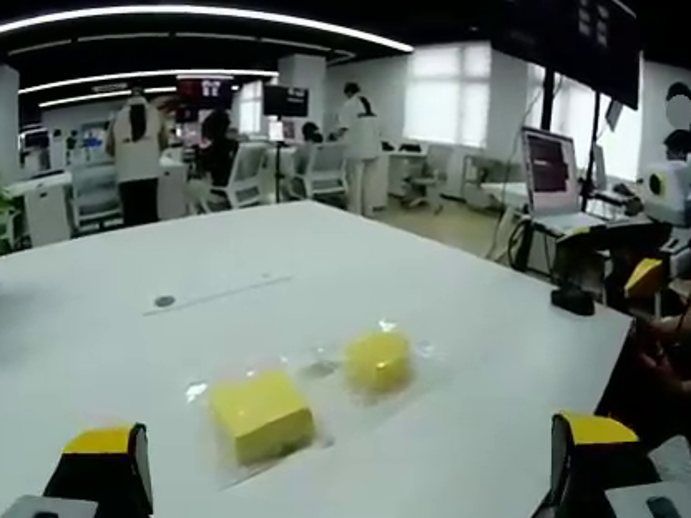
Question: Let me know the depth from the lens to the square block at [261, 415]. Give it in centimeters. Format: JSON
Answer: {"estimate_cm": 30}

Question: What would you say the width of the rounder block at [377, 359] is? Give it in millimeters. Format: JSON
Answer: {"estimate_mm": 78}

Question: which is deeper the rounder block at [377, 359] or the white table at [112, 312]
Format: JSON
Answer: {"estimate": "white table"}

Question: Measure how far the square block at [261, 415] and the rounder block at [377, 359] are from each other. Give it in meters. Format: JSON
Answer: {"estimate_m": 0.15}

